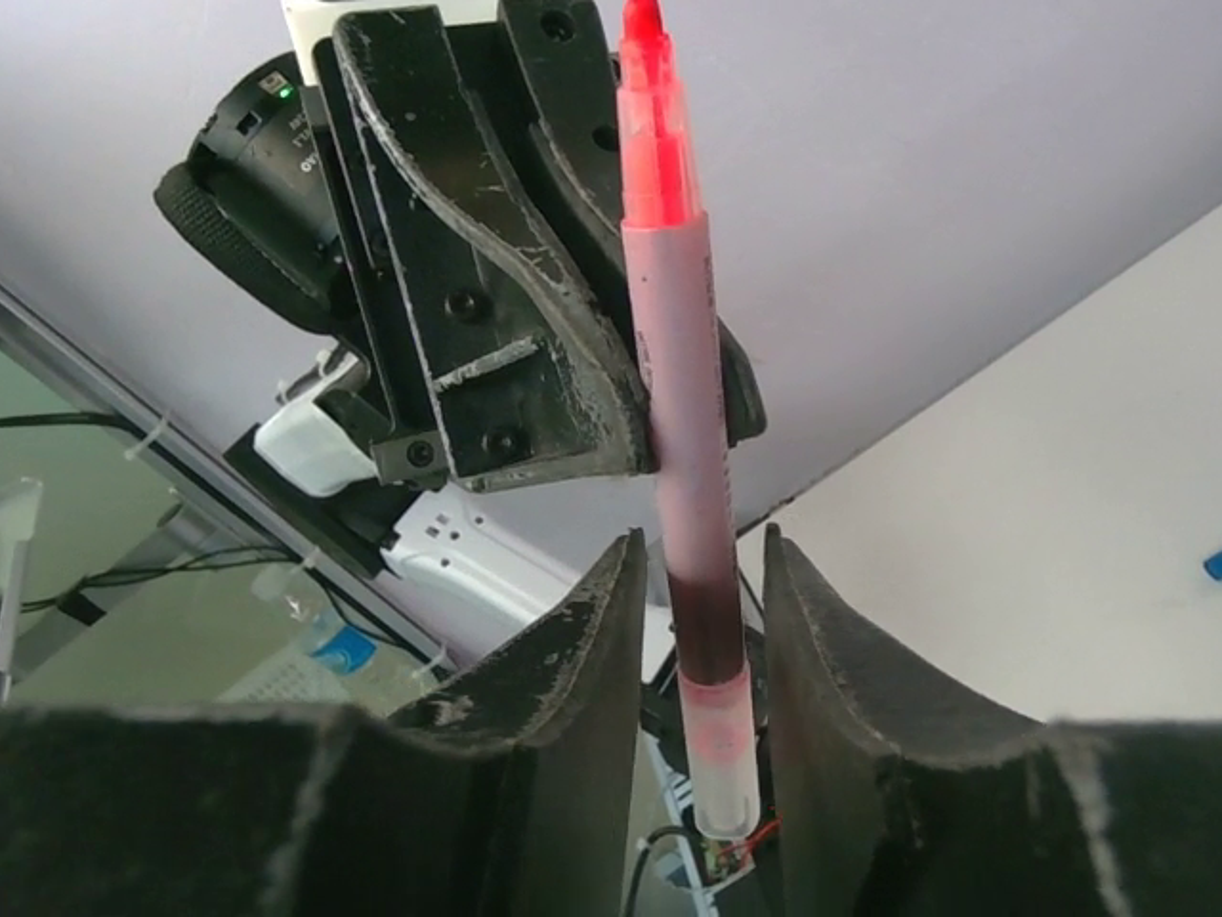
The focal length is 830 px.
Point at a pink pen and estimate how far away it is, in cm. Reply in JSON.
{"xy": [663, 220], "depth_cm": 10.5}
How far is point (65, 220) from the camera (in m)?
0.571
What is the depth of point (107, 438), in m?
0.618
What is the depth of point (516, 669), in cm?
8.6
